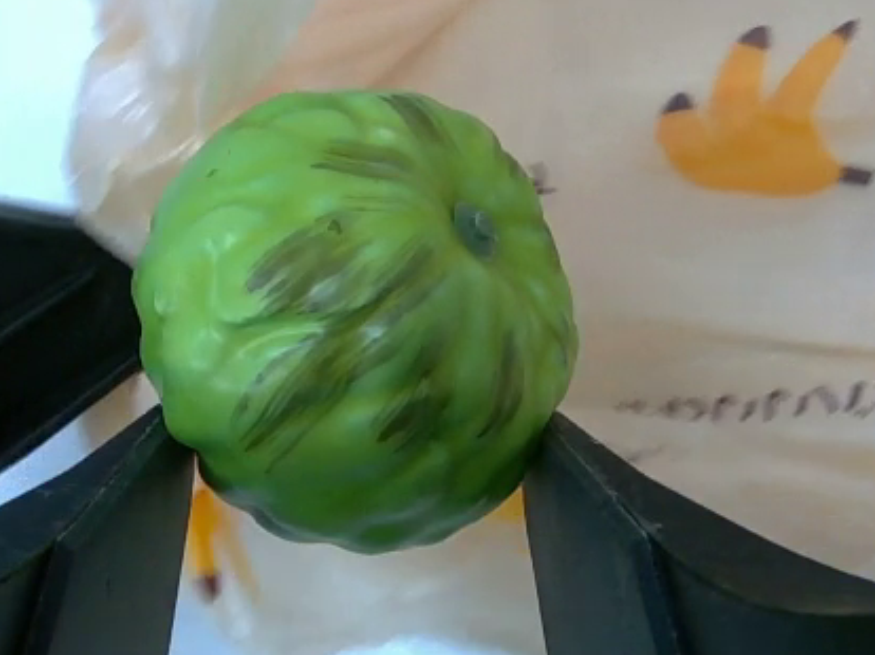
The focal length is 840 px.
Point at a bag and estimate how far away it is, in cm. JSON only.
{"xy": [749, 26], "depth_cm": 24.7}
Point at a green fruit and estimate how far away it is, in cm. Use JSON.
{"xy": [354, 296], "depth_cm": 10.7}
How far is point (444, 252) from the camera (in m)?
0.11
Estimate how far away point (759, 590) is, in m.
0.07
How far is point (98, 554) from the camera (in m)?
0.10
